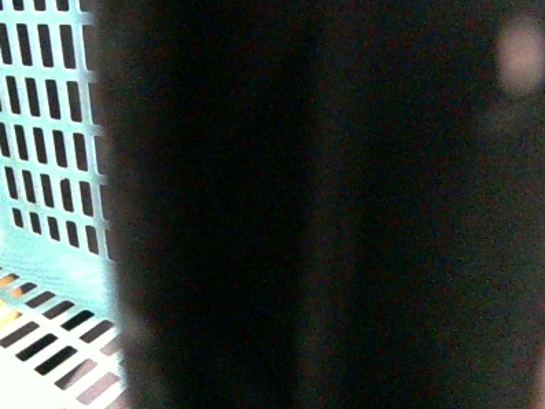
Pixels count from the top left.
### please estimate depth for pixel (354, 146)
Depth: 8.0 cm.

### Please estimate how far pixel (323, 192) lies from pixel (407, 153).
About 1.3 cm, straight-line.

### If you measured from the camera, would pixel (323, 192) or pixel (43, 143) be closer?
Looks like pixel (323, 192).

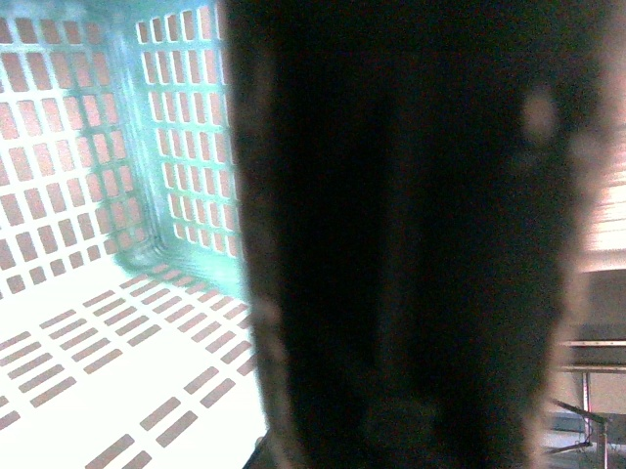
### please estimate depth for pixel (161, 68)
Depth: 27.6 cm.

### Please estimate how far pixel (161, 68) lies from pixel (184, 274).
About 15.8 cm, straight-line.

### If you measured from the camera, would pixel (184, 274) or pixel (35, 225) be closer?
Looks like pixel (35, 225).

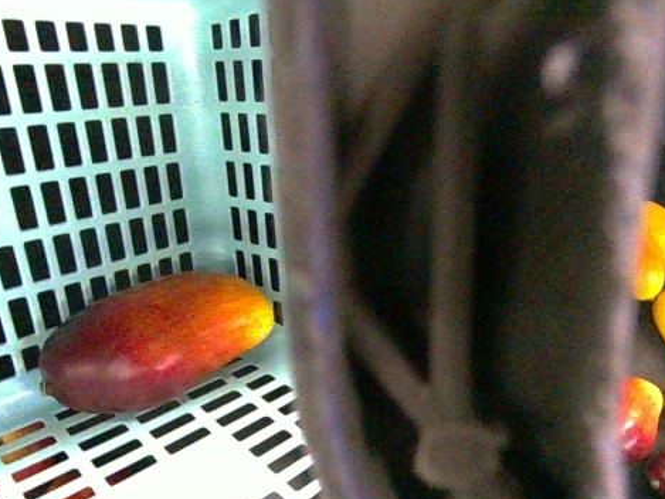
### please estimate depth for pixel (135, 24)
Depth: 29.2 cm.

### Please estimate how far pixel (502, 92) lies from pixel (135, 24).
About 25.4 cm, straight-line.

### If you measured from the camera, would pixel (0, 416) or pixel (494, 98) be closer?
Looks like pixel (494, 98).

